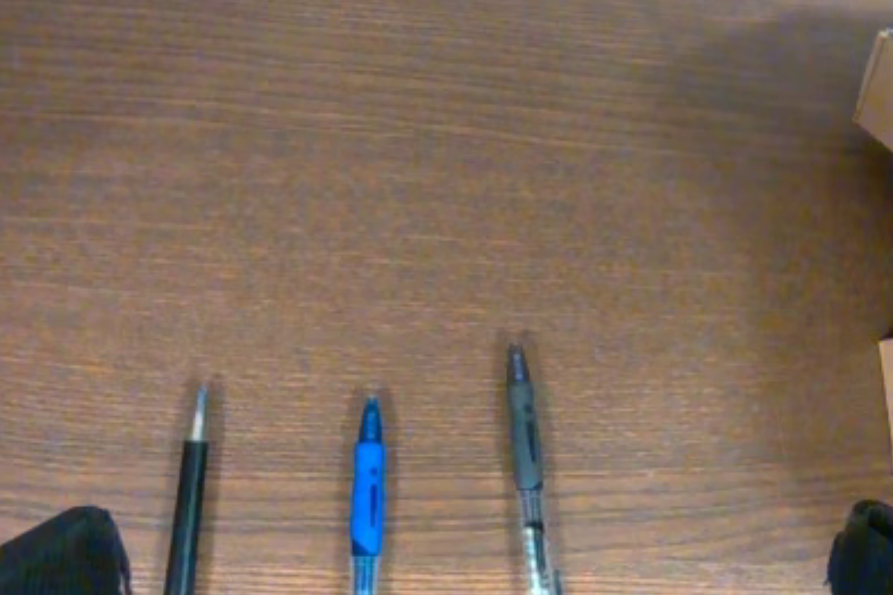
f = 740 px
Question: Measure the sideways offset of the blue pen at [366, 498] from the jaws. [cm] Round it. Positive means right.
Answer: -4

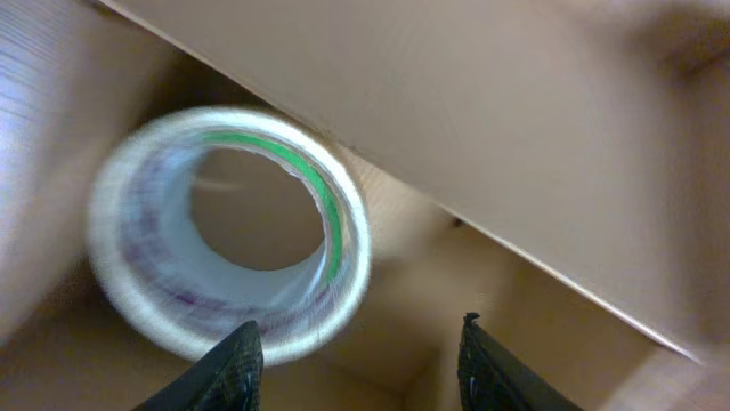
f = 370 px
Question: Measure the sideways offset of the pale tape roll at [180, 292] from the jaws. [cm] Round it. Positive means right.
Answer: -8

